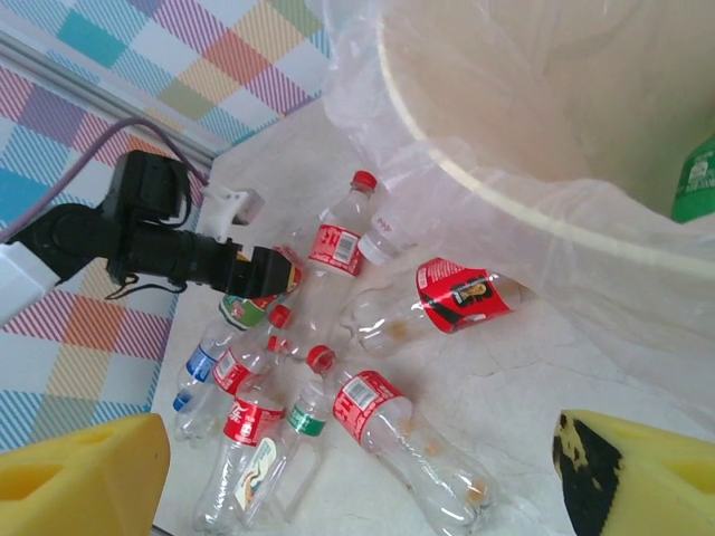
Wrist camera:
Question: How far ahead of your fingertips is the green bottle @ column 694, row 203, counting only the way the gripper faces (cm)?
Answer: 18.7 cm.

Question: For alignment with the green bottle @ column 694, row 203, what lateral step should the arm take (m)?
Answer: 0.205 m right.

